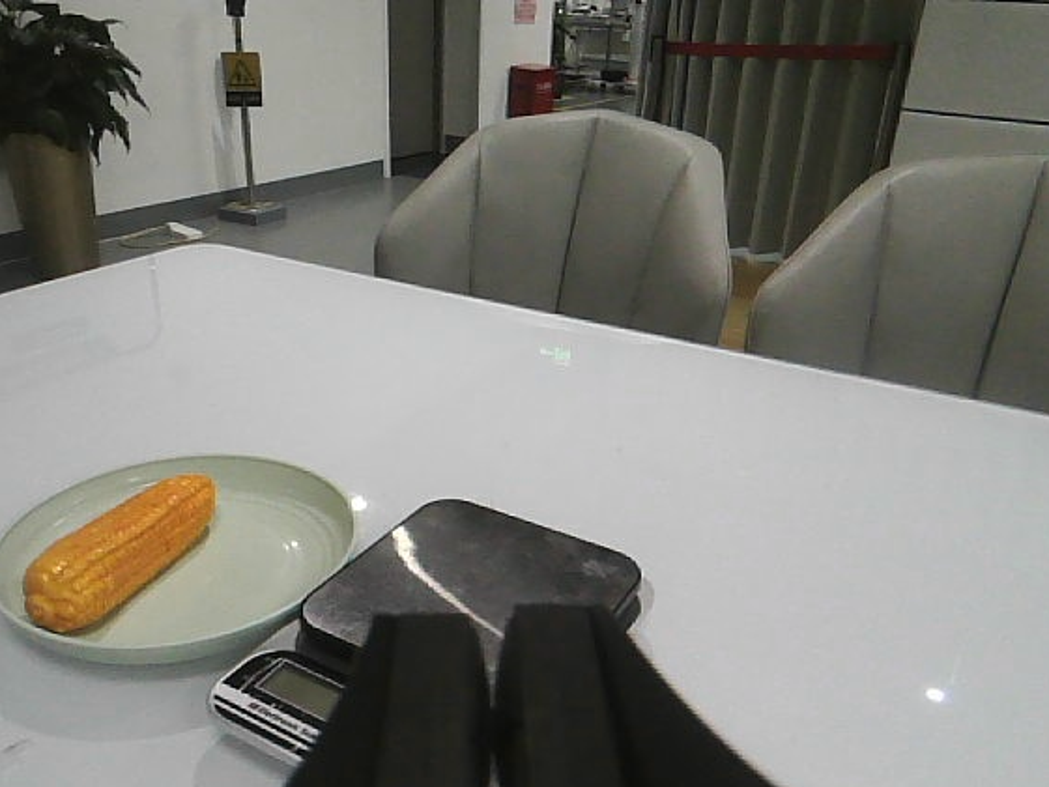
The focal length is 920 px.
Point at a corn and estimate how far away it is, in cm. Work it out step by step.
Pixel: (90, 571)
Edges: (28, 613), (216, 488)
Size in pixels = √((216 - 28)² + (613 - 488)²) = 226 px
Actual size ≈ 12.5 cm
Distance from the camera = focal length · actual size / size in pixels = 920 · 12.5 / 226 = 50.9 cm
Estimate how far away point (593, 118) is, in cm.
124.5
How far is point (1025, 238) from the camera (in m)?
1.010
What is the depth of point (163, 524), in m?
0.511
